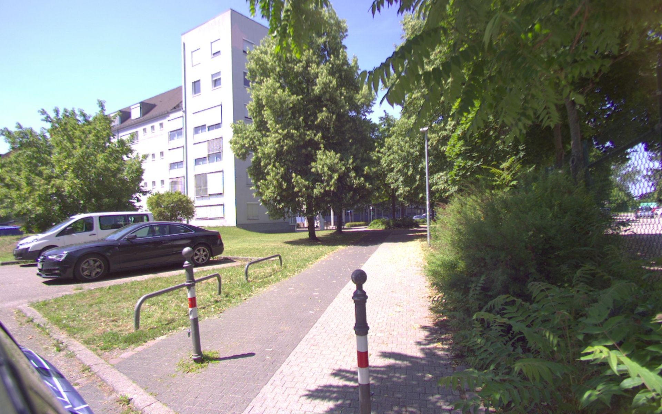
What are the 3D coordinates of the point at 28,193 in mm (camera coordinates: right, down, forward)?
(-15850, -622, 18356)

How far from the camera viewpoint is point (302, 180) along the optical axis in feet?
51.0

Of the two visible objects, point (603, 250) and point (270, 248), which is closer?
point (603, 250)

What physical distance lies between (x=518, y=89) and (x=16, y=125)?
26931mm

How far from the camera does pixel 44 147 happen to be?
77.2 ft

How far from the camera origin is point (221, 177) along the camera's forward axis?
106ft

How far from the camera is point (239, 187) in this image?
31642mm

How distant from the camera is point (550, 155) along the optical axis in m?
11.7

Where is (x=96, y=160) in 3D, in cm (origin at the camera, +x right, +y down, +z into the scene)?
(-1357, -262, 2030)

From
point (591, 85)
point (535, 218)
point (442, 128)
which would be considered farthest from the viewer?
point (442, 128)

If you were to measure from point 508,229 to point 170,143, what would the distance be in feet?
127

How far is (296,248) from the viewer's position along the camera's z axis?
14902mm

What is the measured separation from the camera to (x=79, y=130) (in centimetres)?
2122

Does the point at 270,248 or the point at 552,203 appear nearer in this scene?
the point at 552,203

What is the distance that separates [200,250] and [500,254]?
8.77 metres

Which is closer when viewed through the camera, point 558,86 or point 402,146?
point 558,86

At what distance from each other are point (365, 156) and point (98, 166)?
14996 mm

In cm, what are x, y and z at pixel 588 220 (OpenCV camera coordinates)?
(252, 14, 330)

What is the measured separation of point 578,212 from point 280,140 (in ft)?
44.5

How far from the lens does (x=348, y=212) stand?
1992 cm

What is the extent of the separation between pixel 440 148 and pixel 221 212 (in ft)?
74.5

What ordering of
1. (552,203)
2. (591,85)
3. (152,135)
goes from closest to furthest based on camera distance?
(591,85), (552,203), (152,135)

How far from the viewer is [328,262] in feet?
34.4
